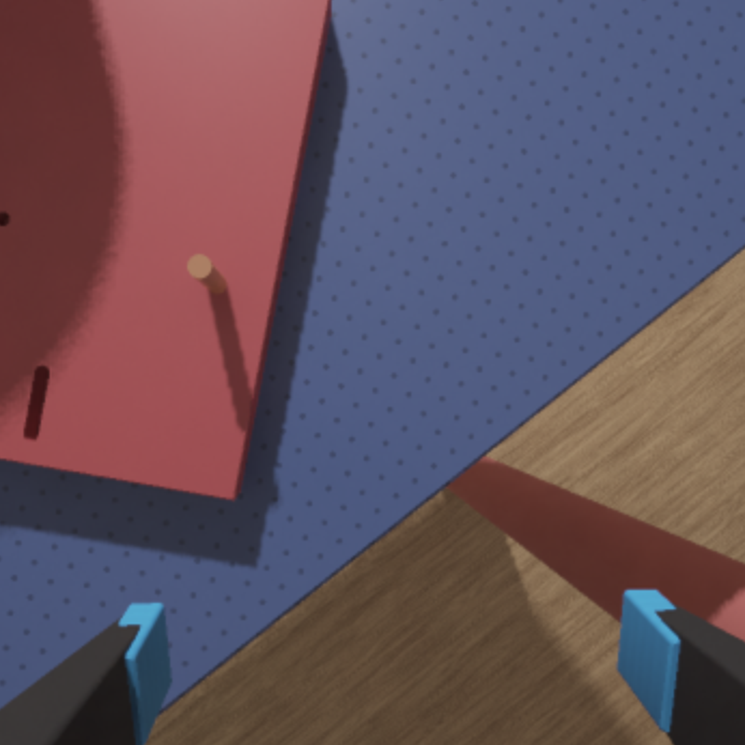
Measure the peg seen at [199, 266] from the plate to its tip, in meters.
0.025
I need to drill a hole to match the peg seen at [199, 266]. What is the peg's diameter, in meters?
0.007
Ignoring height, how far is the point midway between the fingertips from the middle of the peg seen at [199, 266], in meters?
0.101
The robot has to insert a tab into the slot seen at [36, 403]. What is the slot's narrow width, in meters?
0.005
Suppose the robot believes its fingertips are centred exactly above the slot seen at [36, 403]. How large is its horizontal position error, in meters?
0.117
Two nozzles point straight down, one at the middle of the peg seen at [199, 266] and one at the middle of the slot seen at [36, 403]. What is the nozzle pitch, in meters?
0.069
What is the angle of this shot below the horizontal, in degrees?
84
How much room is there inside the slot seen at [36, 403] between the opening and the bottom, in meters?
0.008
